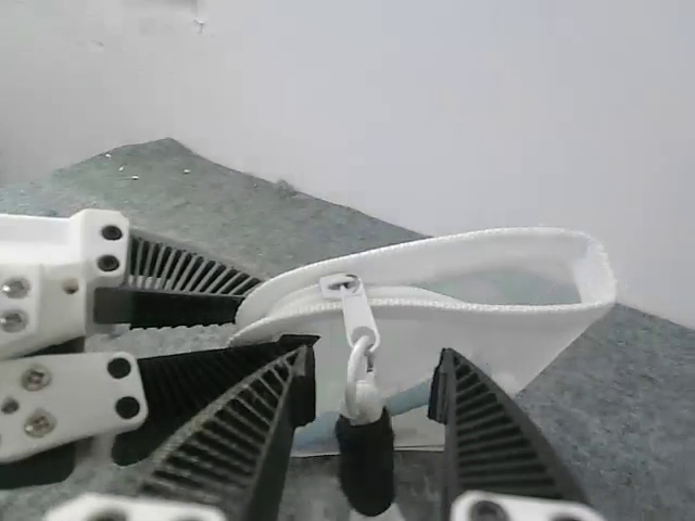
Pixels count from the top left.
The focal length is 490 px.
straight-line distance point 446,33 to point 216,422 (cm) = 42.1
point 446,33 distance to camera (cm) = 42.9
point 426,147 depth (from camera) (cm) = 49.1
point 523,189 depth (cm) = 46.1
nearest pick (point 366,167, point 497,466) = point 497,466
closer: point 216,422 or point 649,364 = point 216,422
